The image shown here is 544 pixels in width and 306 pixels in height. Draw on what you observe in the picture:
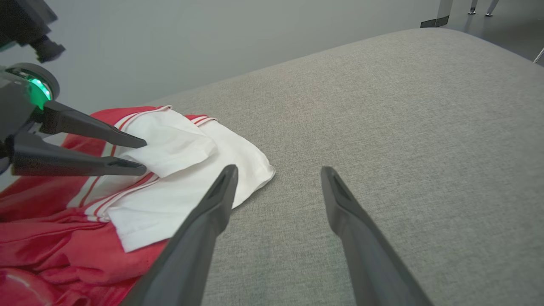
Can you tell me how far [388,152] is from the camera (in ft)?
0.57

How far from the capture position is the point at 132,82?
1.998ft

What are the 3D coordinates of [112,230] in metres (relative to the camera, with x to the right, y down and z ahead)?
(-0.121, 0.059, 0.155)

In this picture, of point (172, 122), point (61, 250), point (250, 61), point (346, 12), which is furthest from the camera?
point (250, 61)

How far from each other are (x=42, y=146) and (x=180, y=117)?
0.398 feet

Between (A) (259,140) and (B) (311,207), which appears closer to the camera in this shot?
(B) (311,207)

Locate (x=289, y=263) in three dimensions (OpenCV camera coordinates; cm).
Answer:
(1.2, 7.4, 13.7)

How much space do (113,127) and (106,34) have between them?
0.48 m

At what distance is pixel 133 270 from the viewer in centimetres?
14.0

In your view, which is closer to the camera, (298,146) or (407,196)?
(407,196)

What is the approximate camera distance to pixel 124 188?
190 millimetres

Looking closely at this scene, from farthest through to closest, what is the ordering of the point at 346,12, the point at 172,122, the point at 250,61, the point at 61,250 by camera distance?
the point at 250,61
the point at 346,12
the point at 172,122
the point at 61,250

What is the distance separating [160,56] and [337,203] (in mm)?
635

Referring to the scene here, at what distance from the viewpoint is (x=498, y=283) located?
10.6cm

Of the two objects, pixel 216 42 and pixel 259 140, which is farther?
pixel 216 42

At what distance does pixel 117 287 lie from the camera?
0.459 ft

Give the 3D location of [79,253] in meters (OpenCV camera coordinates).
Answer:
(-0.138, 0.072, 0.143)

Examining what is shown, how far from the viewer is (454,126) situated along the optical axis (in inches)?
6.97

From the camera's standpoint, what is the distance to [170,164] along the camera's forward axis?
0.20m

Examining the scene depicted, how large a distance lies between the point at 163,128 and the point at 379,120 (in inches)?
8.81

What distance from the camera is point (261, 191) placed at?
0.18 m

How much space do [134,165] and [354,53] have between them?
0.33 m

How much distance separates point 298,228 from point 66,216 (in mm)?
191
